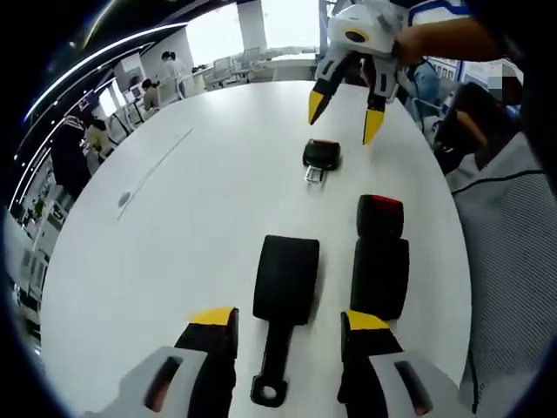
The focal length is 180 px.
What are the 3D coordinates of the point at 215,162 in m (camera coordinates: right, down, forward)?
(-0.121, -0.102, 0.286)

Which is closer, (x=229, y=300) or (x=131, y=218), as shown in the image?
(x=229, y=300)

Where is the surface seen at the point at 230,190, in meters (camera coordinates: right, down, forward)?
(-0.078, -0.045, 0.245)

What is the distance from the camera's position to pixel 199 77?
2301mm

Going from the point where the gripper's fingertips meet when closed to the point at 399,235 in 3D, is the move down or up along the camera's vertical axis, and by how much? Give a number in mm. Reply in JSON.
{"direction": "up", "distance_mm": 45}

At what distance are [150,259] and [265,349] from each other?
0.184 m

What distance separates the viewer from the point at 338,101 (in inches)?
16.07

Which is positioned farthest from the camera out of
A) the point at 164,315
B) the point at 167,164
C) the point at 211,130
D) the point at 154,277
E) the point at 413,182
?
the point at 211,130

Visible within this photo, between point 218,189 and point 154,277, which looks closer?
point 154,277

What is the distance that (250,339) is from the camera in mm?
145

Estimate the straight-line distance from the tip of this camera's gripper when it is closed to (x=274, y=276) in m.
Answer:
0.038

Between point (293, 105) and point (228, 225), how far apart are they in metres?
0.359

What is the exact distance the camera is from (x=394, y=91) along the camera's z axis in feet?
0.526

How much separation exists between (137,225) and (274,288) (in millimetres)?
254

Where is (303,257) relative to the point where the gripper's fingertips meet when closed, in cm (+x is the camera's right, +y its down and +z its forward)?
(1.1, -2.9, 3.9)

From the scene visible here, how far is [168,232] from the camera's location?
215mm

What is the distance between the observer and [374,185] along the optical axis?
0.763 ft

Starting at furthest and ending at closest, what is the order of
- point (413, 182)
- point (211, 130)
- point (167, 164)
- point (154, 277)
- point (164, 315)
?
point (211, 130), point (167, 164), point (413, 182), point (154, 277), point (164, 315)

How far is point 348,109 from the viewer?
14.78 inches

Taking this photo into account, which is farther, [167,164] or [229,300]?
[167,164]

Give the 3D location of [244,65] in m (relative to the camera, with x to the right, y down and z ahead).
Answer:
(-0.733, -2.698, 2.267)

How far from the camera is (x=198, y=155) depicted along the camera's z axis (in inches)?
12.05

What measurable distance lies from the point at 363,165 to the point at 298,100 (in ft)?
0.986

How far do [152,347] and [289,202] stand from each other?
0.248m

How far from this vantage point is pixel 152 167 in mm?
314

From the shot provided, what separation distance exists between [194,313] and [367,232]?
197mm

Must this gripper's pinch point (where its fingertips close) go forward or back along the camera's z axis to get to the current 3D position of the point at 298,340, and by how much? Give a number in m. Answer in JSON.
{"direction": "forward", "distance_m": 0.027}
